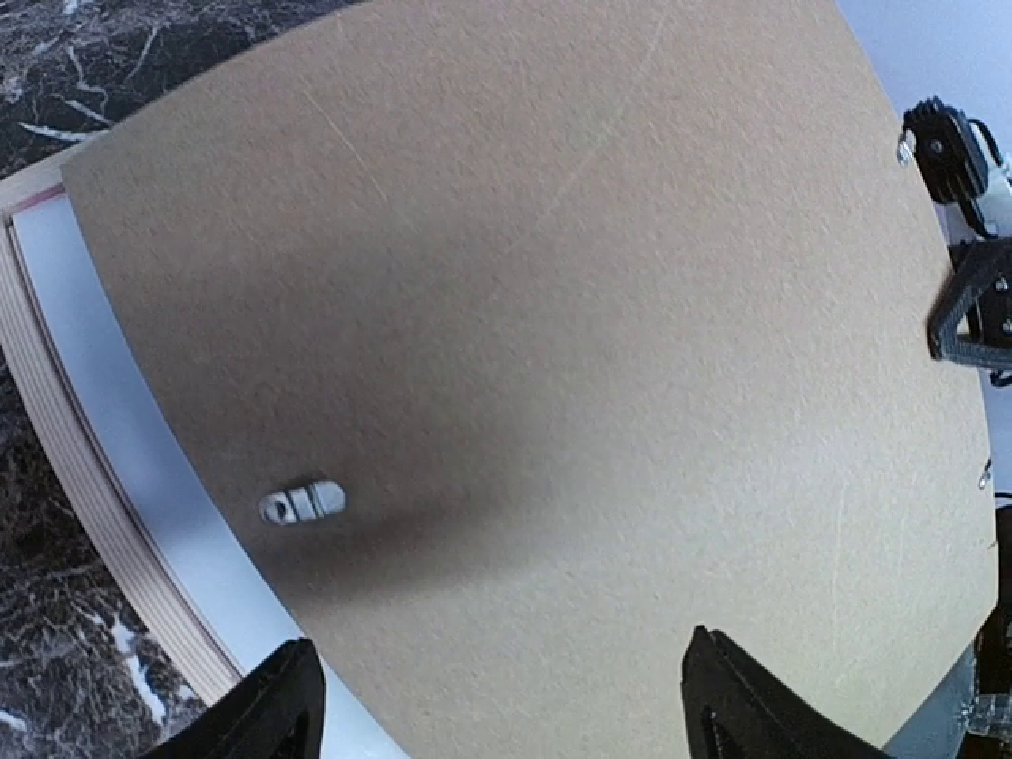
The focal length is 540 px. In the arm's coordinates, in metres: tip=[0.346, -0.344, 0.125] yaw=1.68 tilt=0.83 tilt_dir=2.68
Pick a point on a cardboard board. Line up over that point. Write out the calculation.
Cardboard board: pixel (571, 277)
Going straight down, the gripper lands at: (416, 628)
Offset right in the image ≈ 0.031 m
Offset up in the image ≈ 0.090 m
Image right, in the arm's axes = (cos(yaw), sin(yaw)) = (cos(1.68), sin(1.68)) = (-0.109, 0.994)
Image up, in the arm's axes = (-sin(yaw), cos(yaw)) = (-0.994, -0.109)
Move = offset right × image right + offset up × image up = 0.031 × (-0.109, 0.994) + 0.090 × (-0.994, -0.109) = (-0.093, 0.021) m
Goal = tip + move = (0.346, -0.344) + (-0.093, 0.021) = (0.253, -0.323) m
Distance to move = √((-0.093)² + 0.021²) = 0.095 m
Already lined up (within 0.02 m)? 0.095 ≥ 0.02, so no
